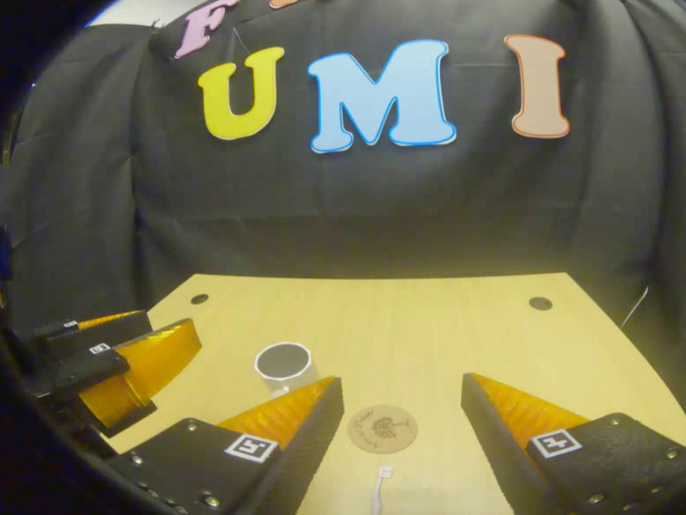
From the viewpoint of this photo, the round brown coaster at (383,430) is 27 centimetres away.
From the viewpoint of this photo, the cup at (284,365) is 34 centimetres away.
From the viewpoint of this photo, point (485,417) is 9 centimetres away.
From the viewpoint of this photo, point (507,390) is 11 centimetres away.
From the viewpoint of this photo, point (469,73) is 45 centimetres away.
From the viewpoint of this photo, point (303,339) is 47 centimetres away.
